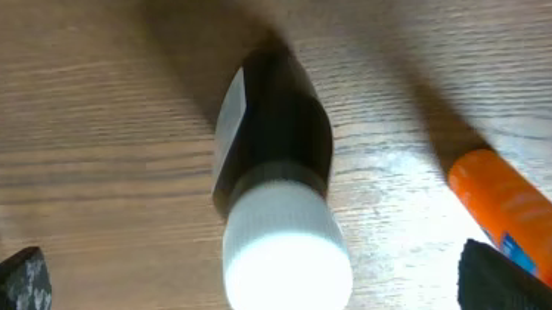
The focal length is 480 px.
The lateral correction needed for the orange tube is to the right.
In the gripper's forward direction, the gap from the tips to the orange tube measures 65 mm.
